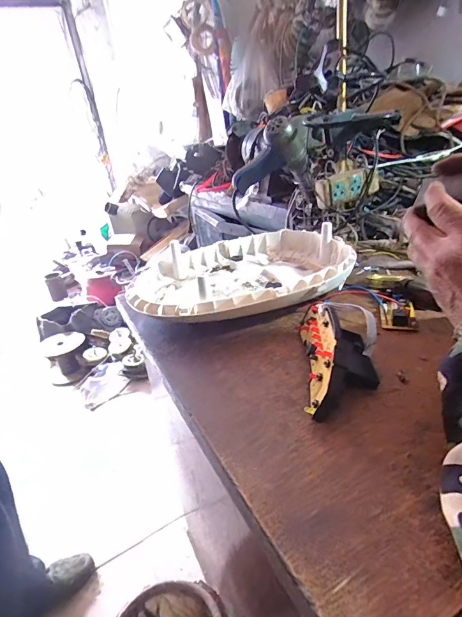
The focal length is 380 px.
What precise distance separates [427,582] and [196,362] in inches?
11.79

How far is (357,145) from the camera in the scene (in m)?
0.951

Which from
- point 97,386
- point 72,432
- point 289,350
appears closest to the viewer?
point 289,350

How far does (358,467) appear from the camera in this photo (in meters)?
0.308

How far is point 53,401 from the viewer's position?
1.868 metres

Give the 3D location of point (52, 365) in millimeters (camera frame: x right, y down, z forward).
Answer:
(-1023, 328, 2172)

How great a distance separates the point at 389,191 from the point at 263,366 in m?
0.659

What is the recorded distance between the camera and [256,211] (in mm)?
1250

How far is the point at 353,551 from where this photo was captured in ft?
0.820

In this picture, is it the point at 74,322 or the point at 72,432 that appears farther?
the point at 74,322

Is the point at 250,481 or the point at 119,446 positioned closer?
the point at 250,481

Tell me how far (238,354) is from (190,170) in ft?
5.268

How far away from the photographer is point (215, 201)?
157.5 cm

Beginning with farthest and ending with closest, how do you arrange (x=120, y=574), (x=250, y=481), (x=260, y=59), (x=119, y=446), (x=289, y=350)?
1. (x=260, y=59)
2. (x=119, y=446)
3. (x=120, y=574)
4. (x=289, y=350)
5. (x=250, y=481)

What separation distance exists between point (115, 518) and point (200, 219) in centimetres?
125.1

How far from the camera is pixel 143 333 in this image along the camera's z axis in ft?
1.802

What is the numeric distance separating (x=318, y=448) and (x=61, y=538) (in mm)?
1184

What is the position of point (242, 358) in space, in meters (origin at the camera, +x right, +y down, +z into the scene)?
(0.014, 0.061, 0.464)

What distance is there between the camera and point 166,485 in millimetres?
1253

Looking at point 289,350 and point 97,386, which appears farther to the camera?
point 97,386

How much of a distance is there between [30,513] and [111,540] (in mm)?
337

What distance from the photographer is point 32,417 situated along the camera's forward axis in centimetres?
181.3

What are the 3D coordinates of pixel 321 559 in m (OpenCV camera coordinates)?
(0.059, 0.165, 0.248)
